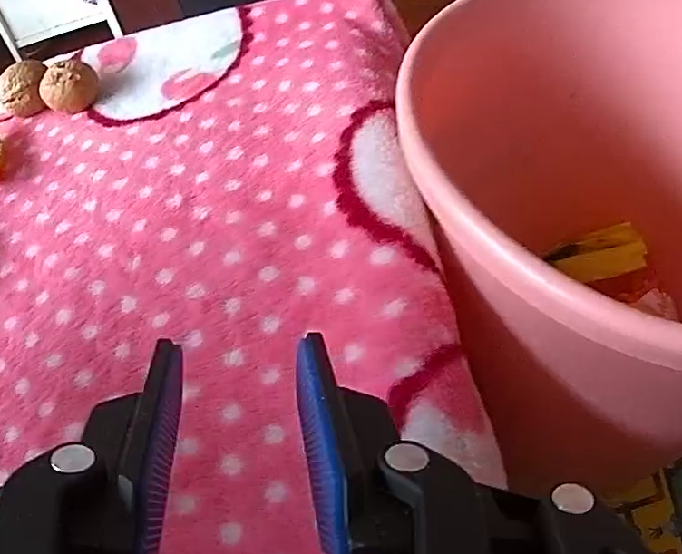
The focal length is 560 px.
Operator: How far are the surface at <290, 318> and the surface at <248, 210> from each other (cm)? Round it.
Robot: approx. 6 centimetres
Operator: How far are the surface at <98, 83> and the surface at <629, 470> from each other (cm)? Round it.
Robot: approx. 36 centimetres
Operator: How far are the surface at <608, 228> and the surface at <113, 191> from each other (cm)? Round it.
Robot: approx. 31 centimetres
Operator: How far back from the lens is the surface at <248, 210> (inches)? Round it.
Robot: approx. 9 inches
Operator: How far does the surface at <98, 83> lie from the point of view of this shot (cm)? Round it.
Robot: approx. 29 centimetres
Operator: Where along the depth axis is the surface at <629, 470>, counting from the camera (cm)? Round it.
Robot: approx. 23 centimetres
